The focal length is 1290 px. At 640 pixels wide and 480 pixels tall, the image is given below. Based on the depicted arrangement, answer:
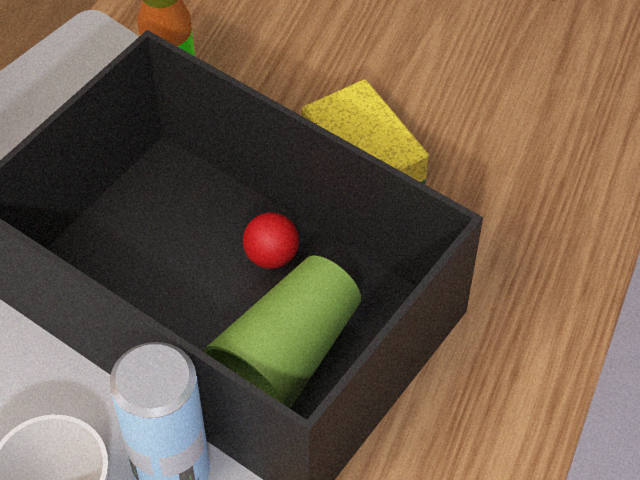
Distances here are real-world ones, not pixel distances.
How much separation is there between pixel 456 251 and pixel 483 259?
145 millimetres

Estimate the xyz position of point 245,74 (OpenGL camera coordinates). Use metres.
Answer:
(-0.064, 0.143, -1.117)

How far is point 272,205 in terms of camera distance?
103.1 cm

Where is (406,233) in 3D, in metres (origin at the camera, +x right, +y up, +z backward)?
(0.063, 0.005, -0.943)

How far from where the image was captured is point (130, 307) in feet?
2.743

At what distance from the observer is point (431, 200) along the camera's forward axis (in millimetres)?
894

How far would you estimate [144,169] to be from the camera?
1.052 meters

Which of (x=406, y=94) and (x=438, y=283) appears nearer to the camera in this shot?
(x=438, y=283)

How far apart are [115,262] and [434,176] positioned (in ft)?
0.873

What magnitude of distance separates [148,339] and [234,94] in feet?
0.693

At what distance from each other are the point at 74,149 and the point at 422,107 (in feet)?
0.991

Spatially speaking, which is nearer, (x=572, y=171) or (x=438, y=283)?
(x=438, y=283)

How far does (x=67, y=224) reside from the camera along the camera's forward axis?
101.5 cm

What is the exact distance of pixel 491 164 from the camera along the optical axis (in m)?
1.060

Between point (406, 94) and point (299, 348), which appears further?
point (406, 94)

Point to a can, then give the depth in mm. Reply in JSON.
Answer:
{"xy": [160, 413], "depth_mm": 779}

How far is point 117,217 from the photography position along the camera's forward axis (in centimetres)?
102.4

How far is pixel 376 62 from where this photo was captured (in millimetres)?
1126
